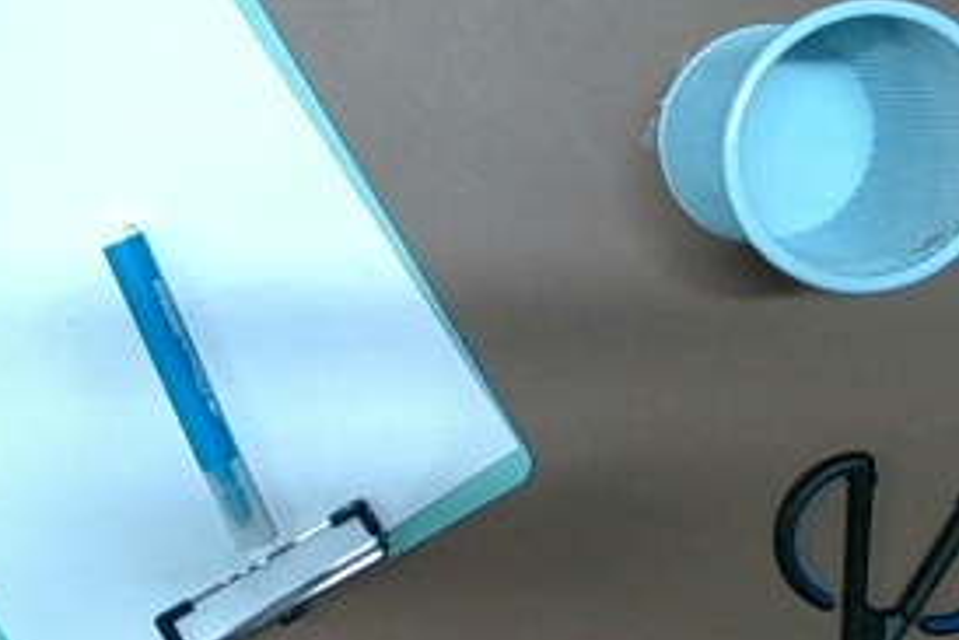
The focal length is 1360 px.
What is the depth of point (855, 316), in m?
0.52
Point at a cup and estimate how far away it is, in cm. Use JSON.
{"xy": [841, 145], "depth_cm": 50.3}
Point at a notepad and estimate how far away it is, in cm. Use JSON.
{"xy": [22, 61], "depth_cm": 50.3}
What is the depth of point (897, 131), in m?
0.48
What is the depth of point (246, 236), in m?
0.51
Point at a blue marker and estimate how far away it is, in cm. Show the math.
Location: (131, 267)
Edges: (123, 240), (259, 546)
Apparent span = √((259 − 123)² + (546 − 240)²) = 335 px
True span ≈ 12.9 cm
Distance from the camera = focal length × true span ÷ apparent span = 1360 × 12.9 ÷ 335 = 52.4 cm
